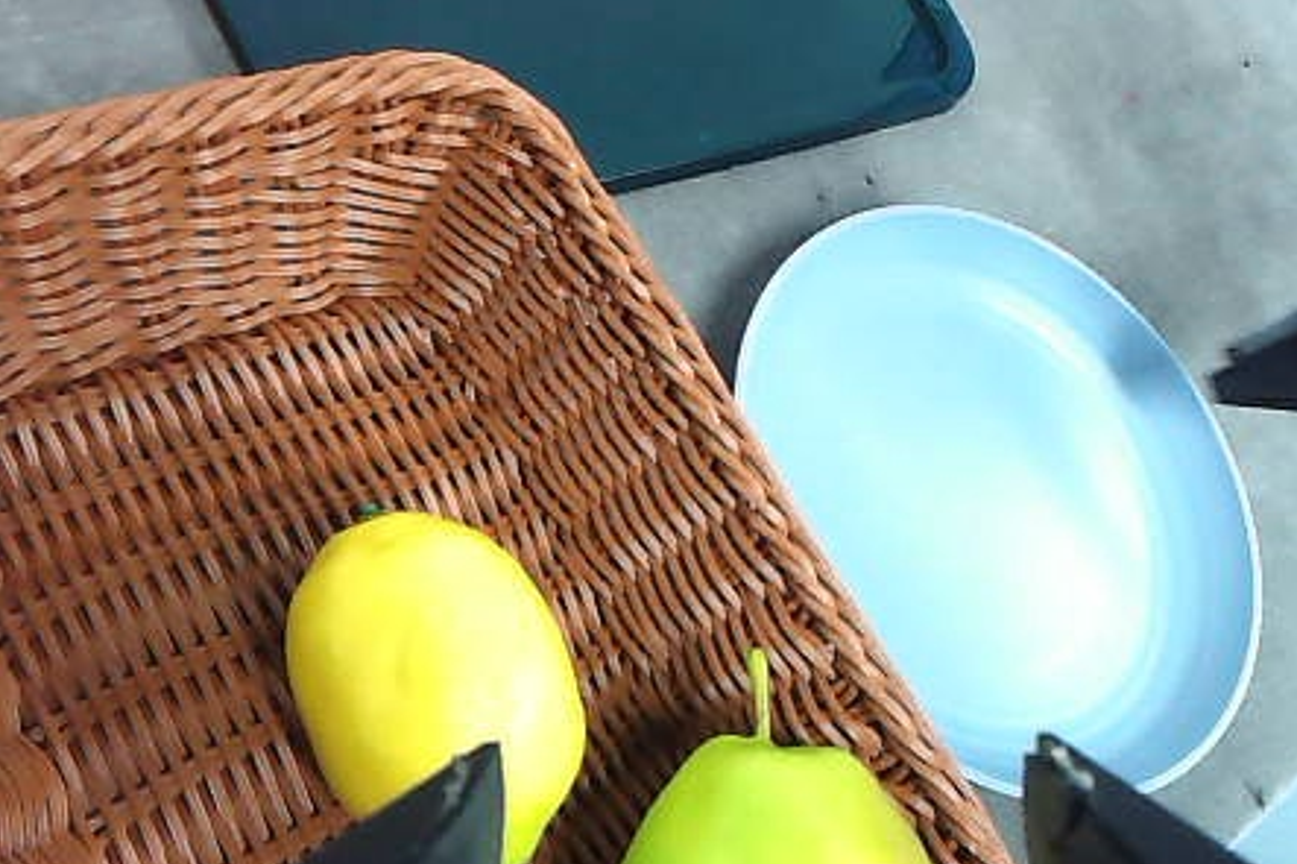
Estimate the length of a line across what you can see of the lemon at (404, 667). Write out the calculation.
Real size ~ 6.6 cm
Opposite edges: (288, 624), (587, 736)
Size in pixels = sqrt((587 - 288)**2 + (736 - 624)**2) = 319 px
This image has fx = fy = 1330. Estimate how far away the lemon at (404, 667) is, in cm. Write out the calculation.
Distance = focal length * real size / size in pixels = 1330 * 6.6 / 319 = 27.5 cm
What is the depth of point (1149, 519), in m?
0.473
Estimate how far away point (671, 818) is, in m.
0.284
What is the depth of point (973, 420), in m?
0.451
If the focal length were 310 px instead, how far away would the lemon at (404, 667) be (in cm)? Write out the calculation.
Distance = focal length * real size / size in pixels = 310 * 6.6 / 319 = 6.4 cm
